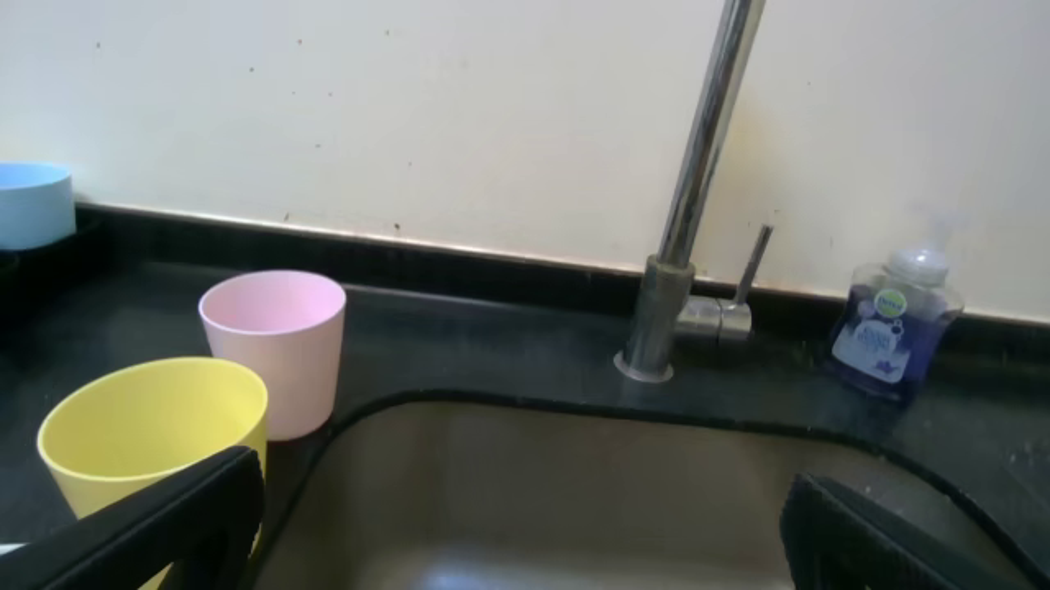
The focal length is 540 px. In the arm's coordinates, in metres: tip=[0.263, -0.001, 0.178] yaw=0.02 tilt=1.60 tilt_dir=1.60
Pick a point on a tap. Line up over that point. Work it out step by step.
Tap: at (673, 312)
Where the gripper would land: below the picture
Error right in the picture: about 0.119 m
Error up in the picture: about 0.292 m
Picture right, in the arm's axes = (cos(yaw), sin(yaw)) = (cos(0.02), sin(0.02)) = (1.000, 0.020)
Picture up, in the arm's axes = (-sin(yaw), cos(yaw)) = (-0.020, 1.000)
Move = error right * picture right + error up * picture up = 0.119 * (1.000, 0.020) + 0.292 * (-0.020, 1.000) = (0.113, 0.294) m
Target = tip + move = (0.263, -0.001) + (0.113, 0.294) = (0.376, 0.293) m
Distance to move = sqrt(0.113^2 + 0.294^2) = 0.315 m
Lined up before the move (within 0.02 m)? 0.315 >= 0.02, so no
